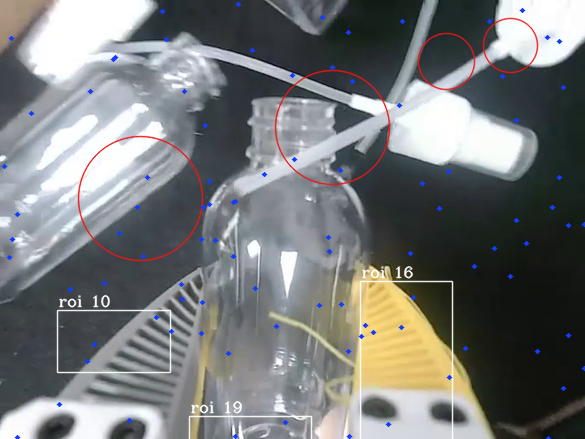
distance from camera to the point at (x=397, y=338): 0.122 metres
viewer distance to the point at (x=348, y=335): 0.128 metres
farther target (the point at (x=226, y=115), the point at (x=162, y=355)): the point at (x=226, y=115)
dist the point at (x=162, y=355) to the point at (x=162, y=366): 0.003 metres
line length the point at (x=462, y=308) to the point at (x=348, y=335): 0.062 metres
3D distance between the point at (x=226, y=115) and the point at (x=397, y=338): 0.097 metres
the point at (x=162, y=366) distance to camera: 0.113 metres
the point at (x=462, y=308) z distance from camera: 0.164 metres
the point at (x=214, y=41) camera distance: 0.149 metres
